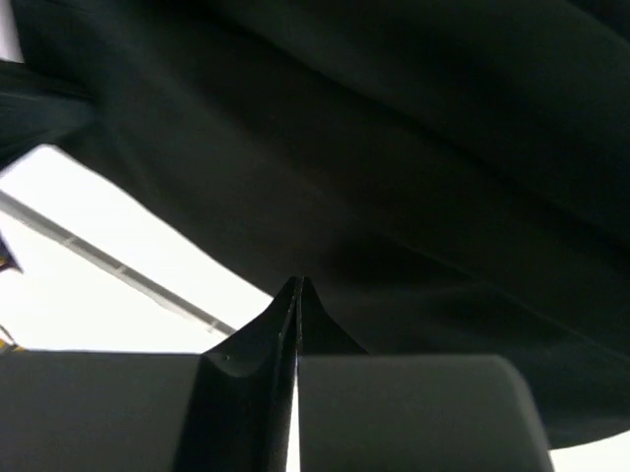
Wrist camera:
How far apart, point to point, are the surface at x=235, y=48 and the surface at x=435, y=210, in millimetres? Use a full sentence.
The distance from the surface at x=235, y=48 to the surface at x=435, y=210 is 91 mm.
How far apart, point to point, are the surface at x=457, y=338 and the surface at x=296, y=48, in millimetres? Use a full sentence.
The distance from the surface at x=457, y=338 to the surface at x=296, y=48 is 145 mm.
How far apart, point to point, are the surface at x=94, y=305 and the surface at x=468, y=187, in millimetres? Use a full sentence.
The distance from the surface at x=94, y=305 to the surface at x=468, y=187 is 390 mm.
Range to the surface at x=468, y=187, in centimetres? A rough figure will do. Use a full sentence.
The surface at x=468, y=187 is at a depth of 13 cm.
